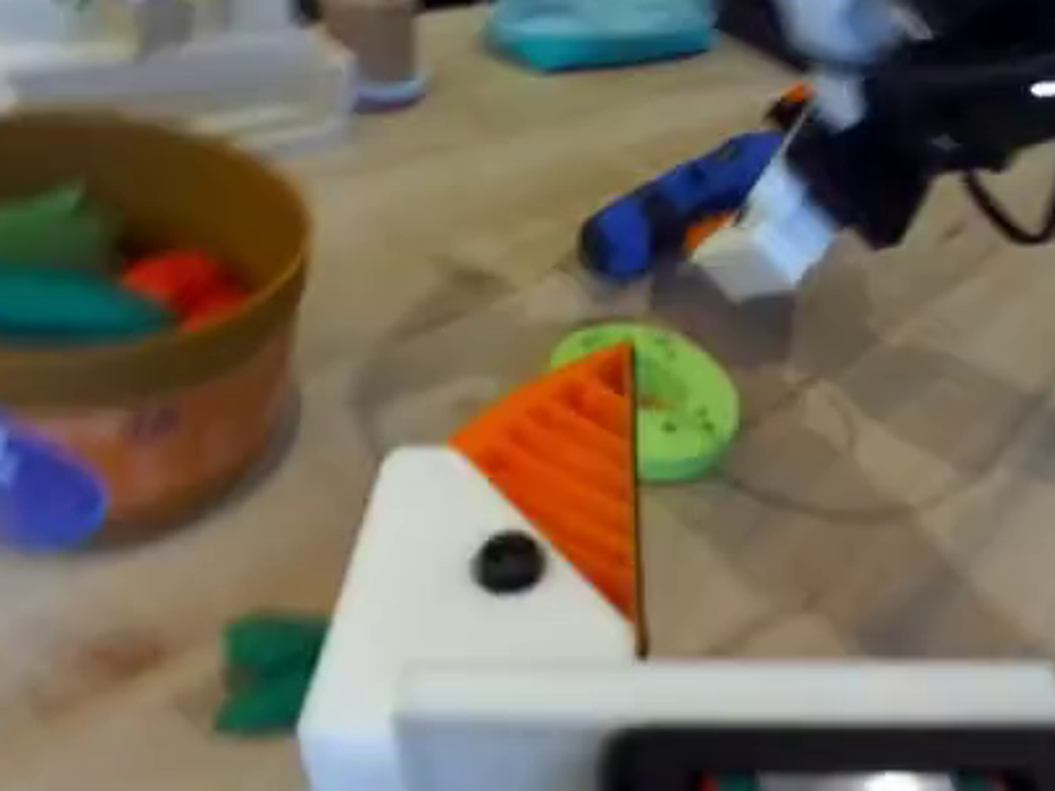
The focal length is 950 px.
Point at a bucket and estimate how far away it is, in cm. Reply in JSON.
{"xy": [63, 447], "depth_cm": 27.0}
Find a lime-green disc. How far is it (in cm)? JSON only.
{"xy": [690, 398], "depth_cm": 42.6}
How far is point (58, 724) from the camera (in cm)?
26.7
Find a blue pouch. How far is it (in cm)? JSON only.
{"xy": [601, 3], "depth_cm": 73.1}
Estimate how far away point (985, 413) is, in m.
0.514
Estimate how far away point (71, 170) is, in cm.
34.5
